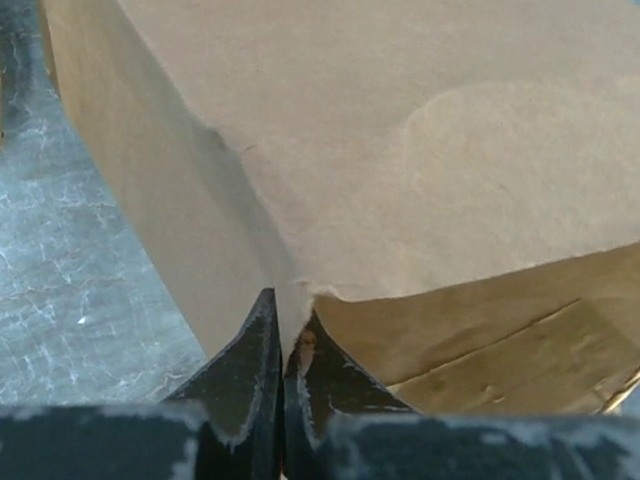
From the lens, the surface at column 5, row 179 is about 36.8 centimeters away.
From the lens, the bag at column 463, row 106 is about 15.8 centimeters away.
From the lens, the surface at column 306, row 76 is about 15.6 centimeters away.
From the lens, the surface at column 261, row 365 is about 9.4 centimeters away.
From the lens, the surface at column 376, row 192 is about 13.3 centimeters away.
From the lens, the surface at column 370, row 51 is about 16.7 centimeters away.
